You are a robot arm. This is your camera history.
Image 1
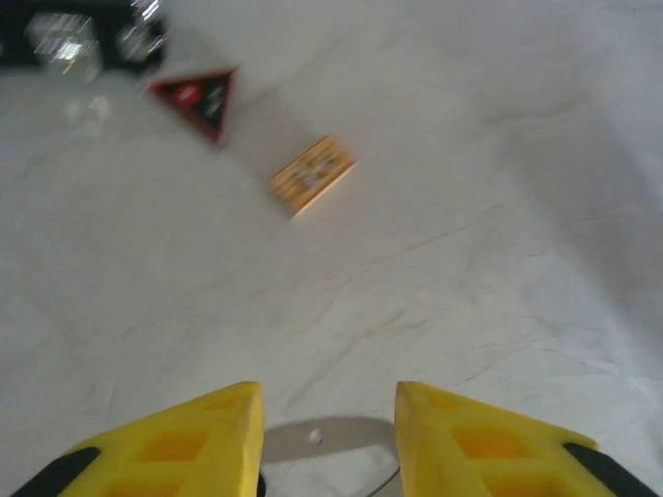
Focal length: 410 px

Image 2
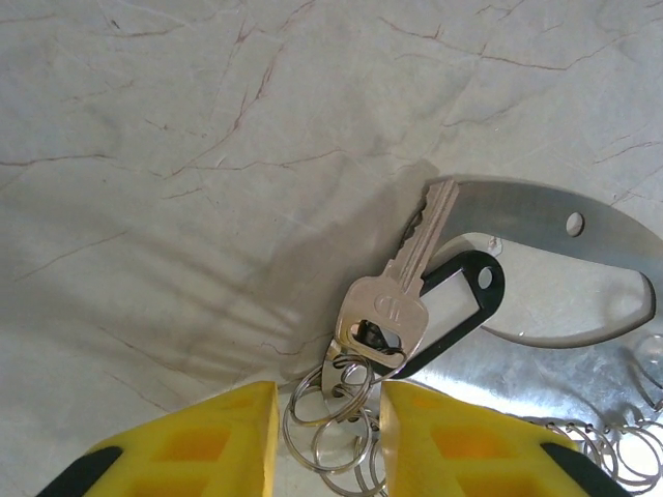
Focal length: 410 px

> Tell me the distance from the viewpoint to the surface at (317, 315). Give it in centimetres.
10.7
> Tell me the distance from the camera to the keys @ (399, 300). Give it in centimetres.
11.0
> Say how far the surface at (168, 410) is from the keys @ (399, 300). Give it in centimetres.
6.5
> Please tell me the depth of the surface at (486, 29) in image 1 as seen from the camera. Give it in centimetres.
39.5
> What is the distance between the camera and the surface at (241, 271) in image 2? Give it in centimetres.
9.8
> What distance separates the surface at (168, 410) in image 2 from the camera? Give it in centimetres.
9.9
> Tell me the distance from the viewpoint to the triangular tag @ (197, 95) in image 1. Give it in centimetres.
26.5
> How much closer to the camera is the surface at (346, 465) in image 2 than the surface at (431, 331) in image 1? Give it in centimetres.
16.3
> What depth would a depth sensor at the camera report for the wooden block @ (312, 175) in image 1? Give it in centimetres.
26.9
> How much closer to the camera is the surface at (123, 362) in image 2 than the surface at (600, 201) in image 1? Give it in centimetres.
28.4
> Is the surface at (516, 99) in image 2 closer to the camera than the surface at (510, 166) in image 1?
yes
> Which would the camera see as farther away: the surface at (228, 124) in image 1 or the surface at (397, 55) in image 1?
surface at (397, 55) in image 1
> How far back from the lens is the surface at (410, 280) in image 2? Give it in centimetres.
11.2
